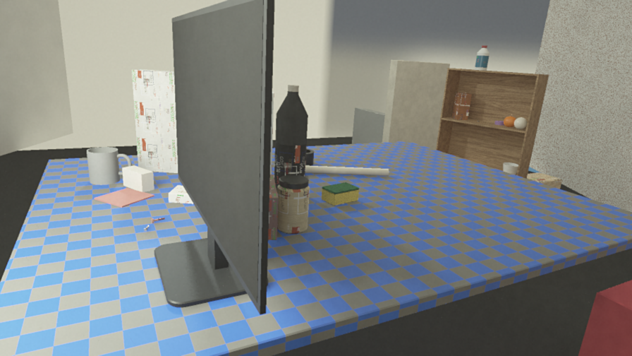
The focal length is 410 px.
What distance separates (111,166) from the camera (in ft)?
3.838

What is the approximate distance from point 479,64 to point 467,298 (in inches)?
53.28

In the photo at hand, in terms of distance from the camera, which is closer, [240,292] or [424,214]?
[240,292]

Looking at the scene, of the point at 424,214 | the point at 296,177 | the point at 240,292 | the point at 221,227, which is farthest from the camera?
the point at 424,214

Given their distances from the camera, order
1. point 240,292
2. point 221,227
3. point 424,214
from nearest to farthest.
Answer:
point 221,227 → point 240,292 → point 424,214

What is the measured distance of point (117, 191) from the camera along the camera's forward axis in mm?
1110

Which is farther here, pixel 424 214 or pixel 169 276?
pixel 424 214

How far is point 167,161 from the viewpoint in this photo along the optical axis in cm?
130.8

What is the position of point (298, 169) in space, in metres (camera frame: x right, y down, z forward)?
(-0.048, -0.022, 1.125)

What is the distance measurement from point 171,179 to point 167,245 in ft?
1.569

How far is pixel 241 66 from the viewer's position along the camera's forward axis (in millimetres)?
470

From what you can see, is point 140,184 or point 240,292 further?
point 140,184

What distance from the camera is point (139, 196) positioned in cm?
108.9

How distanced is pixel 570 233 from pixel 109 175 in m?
1.254

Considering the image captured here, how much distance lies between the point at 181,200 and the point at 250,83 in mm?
699

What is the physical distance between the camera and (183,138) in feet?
2.842

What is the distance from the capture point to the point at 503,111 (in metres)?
2.457

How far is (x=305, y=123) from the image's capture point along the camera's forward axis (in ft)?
3.618

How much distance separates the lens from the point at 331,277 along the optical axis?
2.464 feet

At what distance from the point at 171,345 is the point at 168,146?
85.2 cm

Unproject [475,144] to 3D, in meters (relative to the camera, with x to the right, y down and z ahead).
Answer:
(1.024, -0.216, 2.618)

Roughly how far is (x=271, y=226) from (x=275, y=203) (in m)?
0.052

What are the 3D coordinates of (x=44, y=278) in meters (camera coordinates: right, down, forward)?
(-0.463, 0.171, 0.693)
